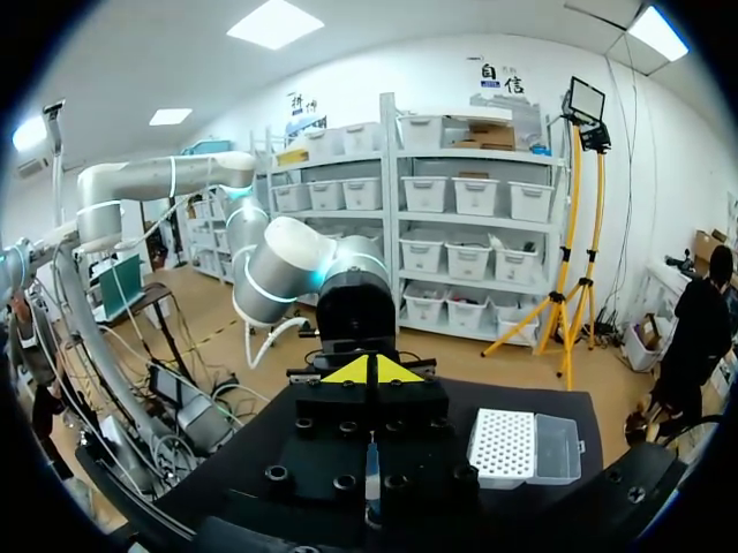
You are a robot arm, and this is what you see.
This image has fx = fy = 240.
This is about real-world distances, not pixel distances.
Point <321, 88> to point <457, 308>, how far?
2.48 m
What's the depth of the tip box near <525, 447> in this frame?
0.23 m
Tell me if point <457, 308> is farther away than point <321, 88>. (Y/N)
N
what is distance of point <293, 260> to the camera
0.31 m
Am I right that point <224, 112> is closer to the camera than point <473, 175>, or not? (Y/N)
N
